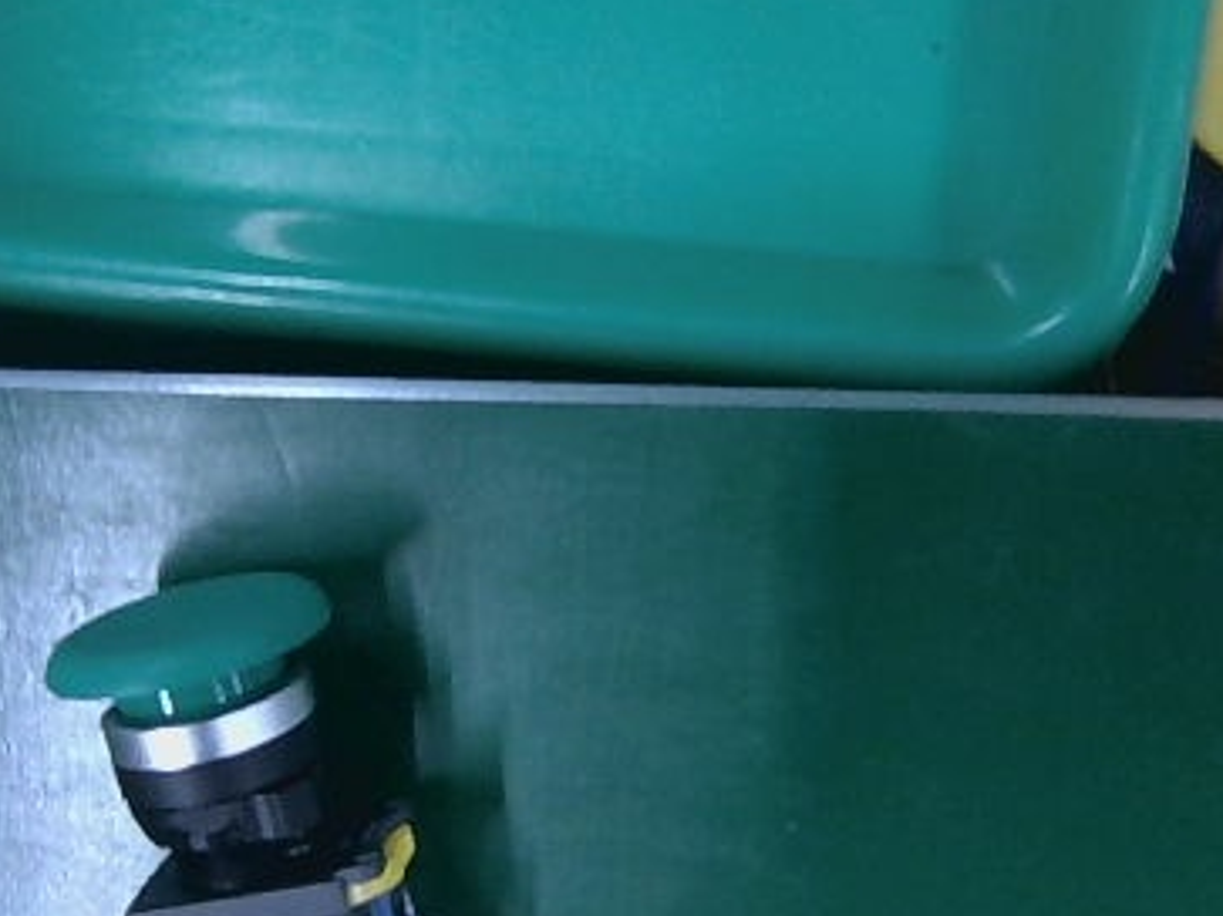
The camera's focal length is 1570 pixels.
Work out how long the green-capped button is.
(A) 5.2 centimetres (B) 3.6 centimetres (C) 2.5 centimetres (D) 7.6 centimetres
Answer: B
